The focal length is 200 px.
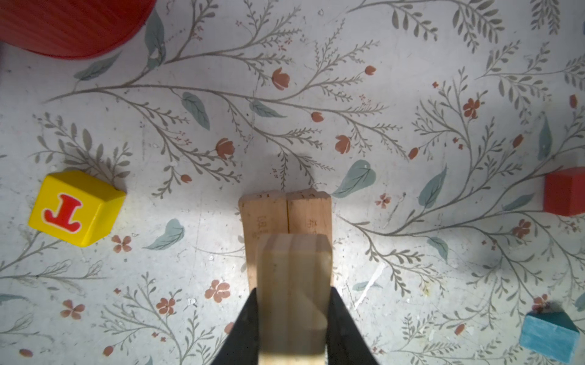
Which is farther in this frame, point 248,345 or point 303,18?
point 303,18

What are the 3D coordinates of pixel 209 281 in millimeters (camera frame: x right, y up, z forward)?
(-58, -65, 144)

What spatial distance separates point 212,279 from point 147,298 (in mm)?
44

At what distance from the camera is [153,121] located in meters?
0.124

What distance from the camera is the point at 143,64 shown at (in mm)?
119

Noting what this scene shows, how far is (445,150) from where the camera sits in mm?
149

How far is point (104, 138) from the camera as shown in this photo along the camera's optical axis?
0.122m

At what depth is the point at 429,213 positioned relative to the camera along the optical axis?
0.156m

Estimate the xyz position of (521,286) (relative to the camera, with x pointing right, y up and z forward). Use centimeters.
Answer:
(19.8, -8.5, 17.8)

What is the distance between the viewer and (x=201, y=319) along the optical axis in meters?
0.148

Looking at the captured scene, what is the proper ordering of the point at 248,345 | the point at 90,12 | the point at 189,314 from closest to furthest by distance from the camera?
the point at 248,345, the point at 90,12, the point at 189,314

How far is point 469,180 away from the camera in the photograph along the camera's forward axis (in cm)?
15.5

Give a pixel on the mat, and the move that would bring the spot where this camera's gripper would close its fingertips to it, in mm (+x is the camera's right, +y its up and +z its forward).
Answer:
(411, 79), offset (80, 116, 44)

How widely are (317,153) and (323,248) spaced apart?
0.236ft

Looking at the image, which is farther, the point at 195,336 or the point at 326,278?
the point at 195,336

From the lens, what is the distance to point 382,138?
142 millimetres

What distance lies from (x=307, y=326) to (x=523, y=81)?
0.696ft

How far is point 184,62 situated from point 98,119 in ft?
0.194
